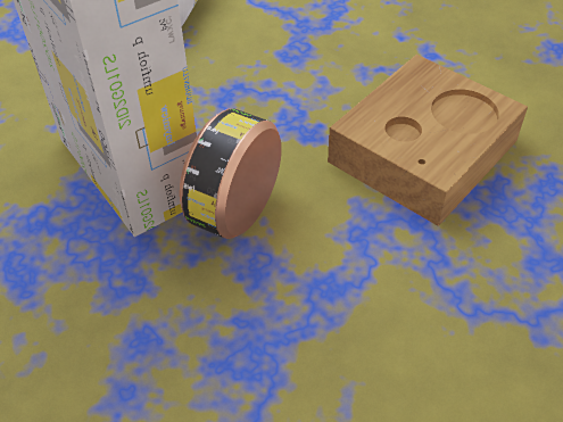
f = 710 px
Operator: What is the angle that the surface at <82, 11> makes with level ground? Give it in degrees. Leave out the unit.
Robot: 90
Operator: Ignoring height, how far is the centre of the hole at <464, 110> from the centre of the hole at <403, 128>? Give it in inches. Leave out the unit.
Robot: 2.1
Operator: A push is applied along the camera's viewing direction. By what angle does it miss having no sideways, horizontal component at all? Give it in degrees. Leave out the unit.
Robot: 41
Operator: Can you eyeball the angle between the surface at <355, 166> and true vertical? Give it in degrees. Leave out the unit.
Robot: 0
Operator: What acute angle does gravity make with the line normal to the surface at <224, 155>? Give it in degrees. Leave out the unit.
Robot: 26
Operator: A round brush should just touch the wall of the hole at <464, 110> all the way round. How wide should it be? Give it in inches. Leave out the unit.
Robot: 2.0
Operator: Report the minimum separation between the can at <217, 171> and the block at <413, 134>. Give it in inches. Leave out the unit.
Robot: 1.7
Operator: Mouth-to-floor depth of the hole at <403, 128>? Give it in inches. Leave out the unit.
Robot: 0.3
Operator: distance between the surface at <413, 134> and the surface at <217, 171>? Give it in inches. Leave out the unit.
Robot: 6.5
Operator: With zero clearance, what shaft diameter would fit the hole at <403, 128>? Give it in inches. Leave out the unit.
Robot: 1.1
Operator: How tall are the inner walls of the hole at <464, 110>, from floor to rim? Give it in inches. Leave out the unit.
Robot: 0.2
